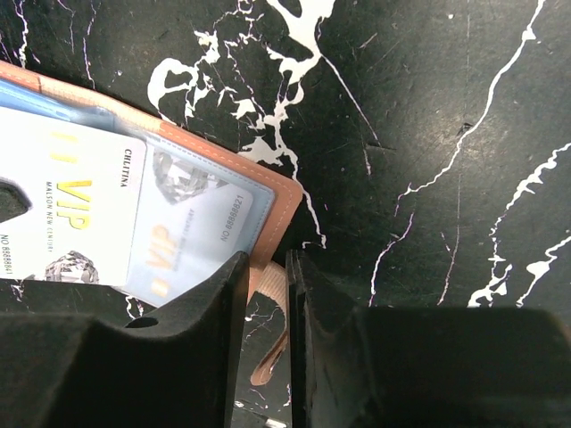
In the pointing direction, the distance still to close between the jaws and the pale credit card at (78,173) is 1.8 cm.
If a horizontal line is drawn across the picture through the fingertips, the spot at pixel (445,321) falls below it.
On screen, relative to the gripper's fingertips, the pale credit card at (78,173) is higher.
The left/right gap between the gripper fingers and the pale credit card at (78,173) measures 7.2 cm left.
